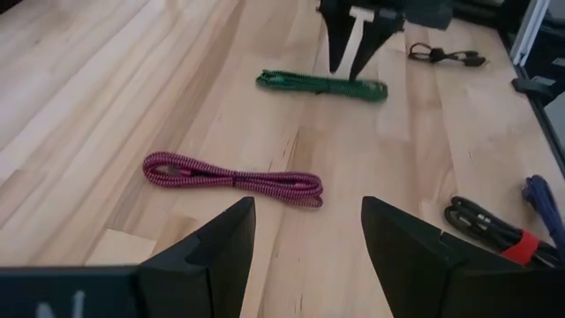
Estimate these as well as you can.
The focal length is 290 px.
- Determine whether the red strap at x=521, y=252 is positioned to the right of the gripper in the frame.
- yes
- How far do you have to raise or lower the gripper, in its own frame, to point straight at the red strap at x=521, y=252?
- Move the gripper 4.3 in down.
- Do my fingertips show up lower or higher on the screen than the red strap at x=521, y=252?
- The fingertips are higher in the image.
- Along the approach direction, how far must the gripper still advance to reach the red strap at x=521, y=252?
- Close to 4.7 in.
